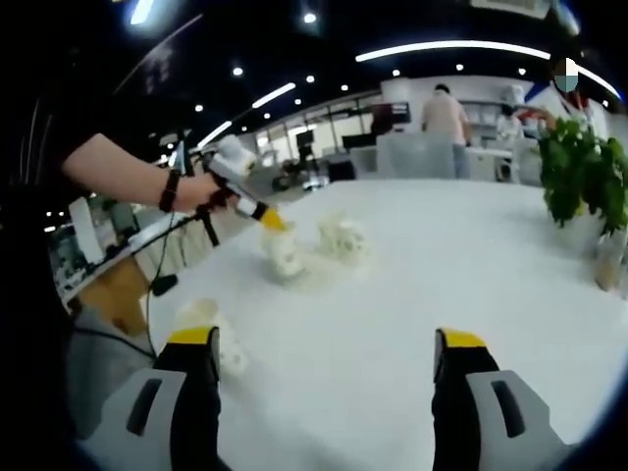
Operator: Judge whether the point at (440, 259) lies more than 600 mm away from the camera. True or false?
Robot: False
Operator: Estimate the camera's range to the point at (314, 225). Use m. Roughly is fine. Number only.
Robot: 0.67
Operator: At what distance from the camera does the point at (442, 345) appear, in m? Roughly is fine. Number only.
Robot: 0.08
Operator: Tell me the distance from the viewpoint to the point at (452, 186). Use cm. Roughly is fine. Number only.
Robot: 79
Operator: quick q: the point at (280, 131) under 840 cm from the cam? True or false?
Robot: True
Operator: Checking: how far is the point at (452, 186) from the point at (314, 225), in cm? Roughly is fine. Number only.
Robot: 64
